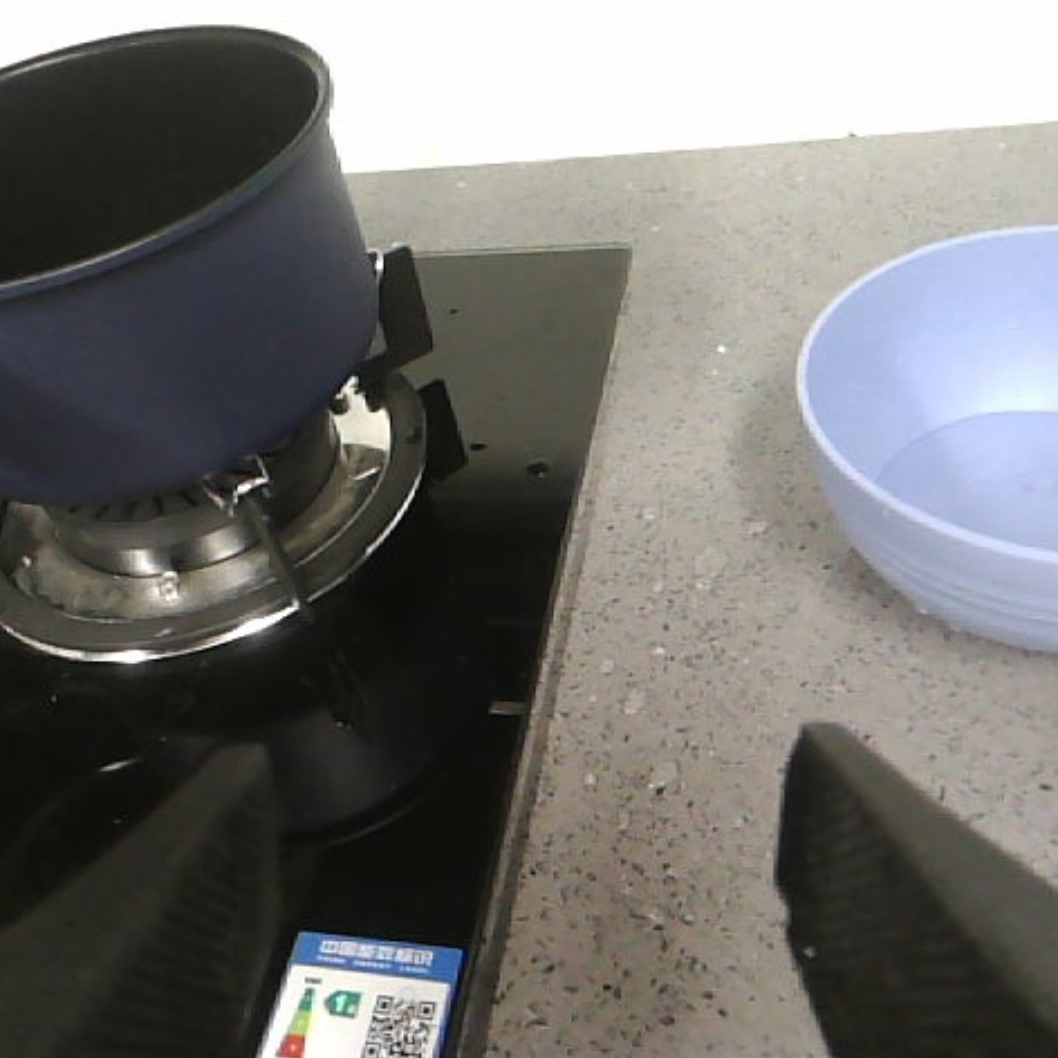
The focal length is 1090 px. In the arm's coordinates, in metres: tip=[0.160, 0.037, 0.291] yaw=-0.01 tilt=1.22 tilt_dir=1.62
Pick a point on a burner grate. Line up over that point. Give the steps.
Burner grate: pixel (191, 563)
Going straight down, the gripper lands: below the image
Error right in the image ≈ -0.144 m
Error up in the image ≈ 0.216 m
Image right, in the arm's axes = (cos(yaw), sin(yaw)) = (cos(-0.01), sin(-0.01)) = (1.000, -0.010)
Image up, in the arm's axes = (-sin(yaw), cos(yaw)) = (0.010, 1.000)
Move = error right · image right + error up · image up = -0.144 · (1.000, -0.010) + 0.216 · (0.010, 1.000) = (-0.142, 0.217) m
New position = tip + move = (0.160, 0.037) + (-0.142, 0.217) = (0.018, 0.254) m
Distance to move = √((-0.142)² + 0.217²) = 0.259 m
Lined up already (within 0.02 m)? 0.259 ≥ 0.02, so no
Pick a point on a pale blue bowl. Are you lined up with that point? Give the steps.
Pale blue bowl: pixel (1029, 438)
Going straight down, the gripper lands: below the image
Error right in the image ≈ 0.149 m
Error up in the image ≈ 0.231 m
Image right, in the arm's axes = (cos(yaw), sin(yaw)) = (cos(-0.01), sin(-0.01)) = (1.000, -0.010)
Image up, in the arm's axes = (-sin(yaw), cos(yaw)) = (0.010, 1.000)
Move = error right · image right + error up · image up = 0.149 · (1.000, -0.010) + 0.231 · (0.010, 1.000) = (0.151, 0.230) m
New position = tip + move = (0.160, 0.037) + (0.151, 0.230) = (0.311, 0.267) m
Distance to move = √(0.151² + 0.230²) = 0.275 m
Lined up (within 0.02 m)? 0.275 ≥ 0.02, so no
